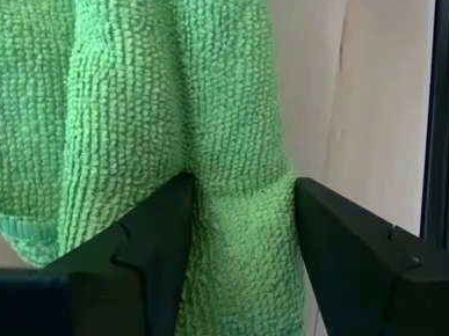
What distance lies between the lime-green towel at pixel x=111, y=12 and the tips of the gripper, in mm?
63 millimetres
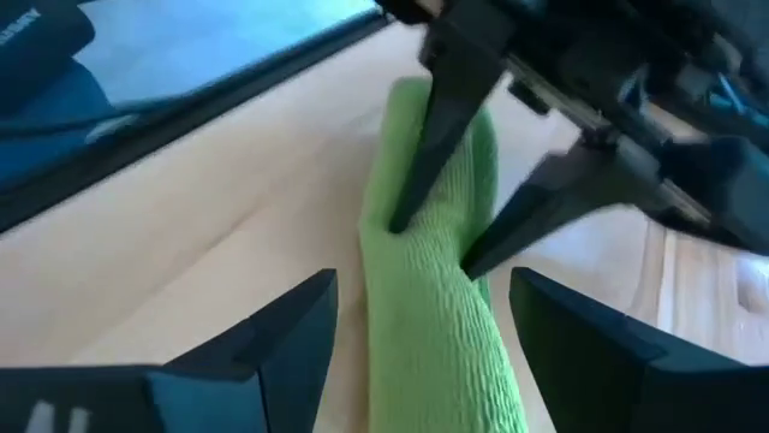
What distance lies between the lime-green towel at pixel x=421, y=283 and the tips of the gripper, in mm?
36 millimetres
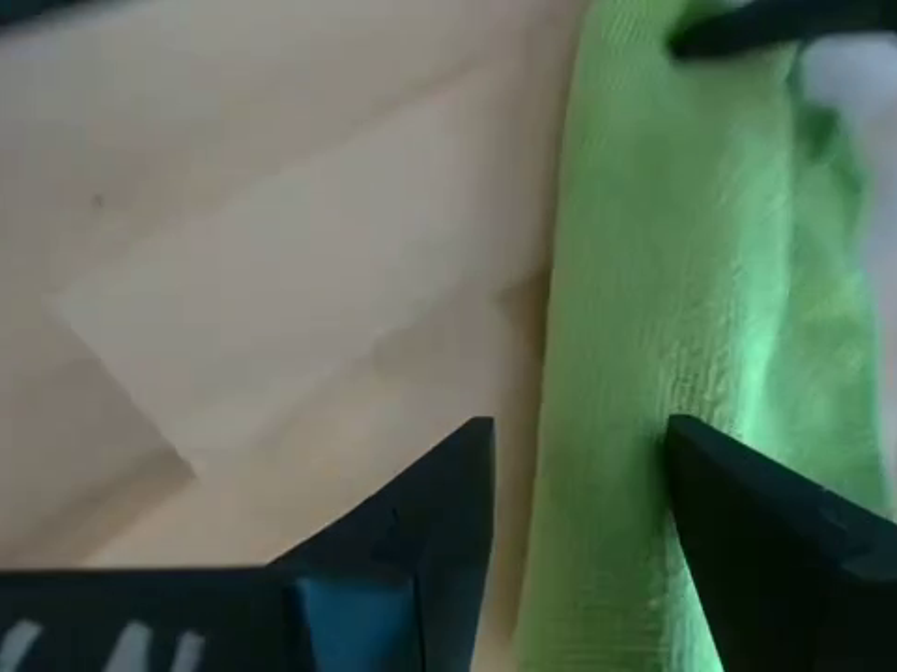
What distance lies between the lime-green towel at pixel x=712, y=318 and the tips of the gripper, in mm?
43 millimetres
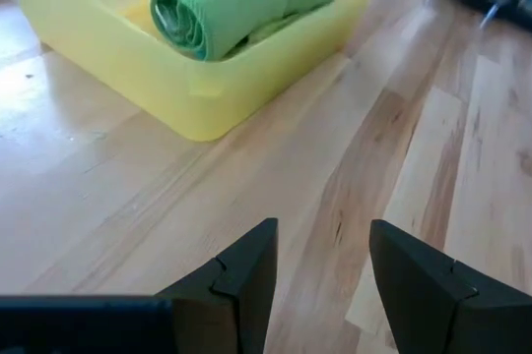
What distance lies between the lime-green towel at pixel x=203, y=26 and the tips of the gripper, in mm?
147 millimetres
